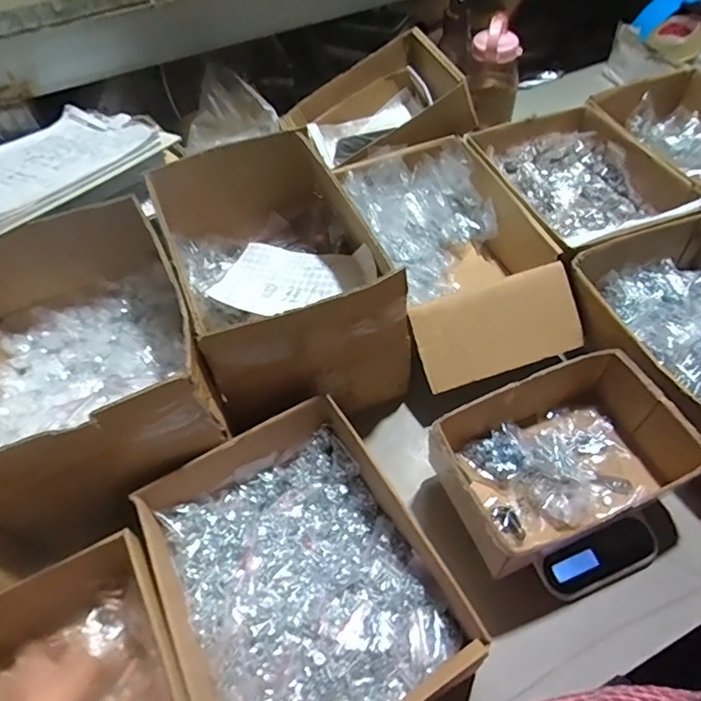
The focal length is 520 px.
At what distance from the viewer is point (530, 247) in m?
0.78

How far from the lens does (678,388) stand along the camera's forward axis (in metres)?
0.59

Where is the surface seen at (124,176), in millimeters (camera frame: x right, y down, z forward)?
(-321, -246, 758)

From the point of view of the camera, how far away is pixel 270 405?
64.6 centimetres

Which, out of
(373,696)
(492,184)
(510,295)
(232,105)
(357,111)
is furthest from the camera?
(357,111)

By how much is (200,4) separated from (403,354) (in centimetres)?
64.1

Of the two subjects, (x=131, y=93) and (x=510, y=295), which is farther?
(x=131, y=93)

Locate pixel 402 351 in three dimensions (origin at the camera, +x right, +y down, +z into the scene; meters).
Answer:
(0.066, 0.002, 0.656)

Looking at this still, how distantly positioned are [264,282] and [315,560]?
36.9 centimetres

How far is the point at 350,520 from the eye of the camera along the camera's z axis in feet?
1.96

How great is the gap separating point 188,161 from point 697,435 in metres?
0.71

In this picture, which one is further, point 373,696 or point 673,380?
point 673,380

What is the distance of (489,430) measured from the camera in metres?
0.64

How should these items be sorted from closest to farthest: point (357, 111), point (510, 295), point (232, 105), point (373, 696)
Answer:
point (373, 696) < point (510, 295) < point (232, 105) < point (357, 111)

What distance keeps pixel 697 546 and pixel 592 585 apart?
14.2 centimetres

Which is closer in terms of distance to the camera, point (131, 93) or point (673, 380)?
point (673, 380)

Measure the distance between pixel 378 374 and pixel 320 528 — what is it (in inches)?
7.99

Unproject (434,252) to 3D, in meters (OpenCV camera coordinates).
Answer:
(0.142, -0.164, 0.875)

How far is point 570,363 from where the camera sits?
0.61m

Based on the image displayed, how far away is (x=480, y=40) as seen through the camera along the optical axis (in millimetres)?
1020

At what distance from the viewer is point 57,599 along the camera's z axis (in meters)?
0.55

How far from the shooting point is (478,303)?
708mm

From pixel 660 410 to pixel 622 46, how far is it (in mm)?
1008
